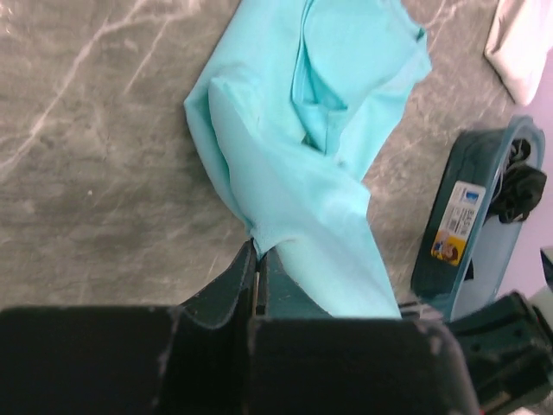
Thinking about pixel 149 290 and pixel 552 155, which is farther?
pixel 552 155

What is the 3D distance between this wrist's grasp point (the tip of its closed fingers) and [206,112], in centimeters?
13.3

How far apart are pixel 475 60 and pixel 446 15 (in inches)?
5.08

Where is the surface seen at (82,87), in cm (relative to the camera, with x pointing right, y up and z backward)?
(-11.7, 7.4, -20.3)

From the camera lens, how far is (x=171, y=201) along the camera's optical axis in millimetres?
261

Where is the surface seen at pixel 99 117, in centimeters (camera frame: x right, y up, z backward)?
(-11.1, 5.9, -21.3)

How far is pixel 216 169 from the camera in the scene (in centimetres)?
23.9

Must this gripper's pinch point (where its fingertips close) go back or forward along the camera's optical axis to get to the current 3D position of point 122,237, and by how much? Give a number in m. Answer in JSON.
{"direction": "forward", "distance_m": 0.094}

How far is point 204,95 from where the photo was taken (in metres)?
0.240

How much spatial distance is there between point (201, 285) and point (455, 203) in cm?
42.3

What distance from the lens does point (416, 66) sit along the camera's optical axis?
15.07 inches

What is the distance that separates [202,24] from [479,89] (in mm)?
516

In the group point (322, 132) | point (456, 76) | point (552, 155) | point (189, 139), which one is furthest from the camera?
point (552, 155)

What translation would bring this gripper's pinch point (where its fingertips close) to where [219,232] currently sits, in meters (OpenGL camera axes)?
(-0.043, -0.002, -0.149)

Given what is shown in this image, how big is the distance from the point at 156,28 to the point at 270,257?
185 millimetres

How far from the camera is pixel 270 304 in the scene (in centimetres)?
8.1

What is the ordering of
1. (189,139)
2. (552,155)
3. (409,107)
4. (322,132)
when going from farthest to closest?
(552,155) → (409,107) → (322,132) → (189,139)

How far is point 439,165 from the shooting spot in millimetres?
539

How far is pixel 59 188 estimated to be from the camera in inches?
8.25

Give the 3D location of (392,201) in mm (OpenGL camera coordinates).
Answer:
(166, 11, -476)

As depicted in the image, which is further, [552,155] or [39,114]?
[552,155]

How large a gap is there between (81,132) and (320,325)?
0.224 m

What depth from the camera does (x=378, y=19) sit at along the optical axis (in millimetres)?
337

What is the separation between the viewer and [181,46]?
0.768ft

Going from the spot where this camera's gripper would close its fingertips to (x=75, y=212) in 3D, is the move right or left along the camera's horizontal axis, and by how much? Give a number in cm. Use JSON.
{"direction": "left", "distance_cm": 12.5}

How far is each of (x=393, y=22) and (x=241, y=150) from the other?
251mm

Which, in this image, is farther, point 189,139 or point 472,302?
point 472,302
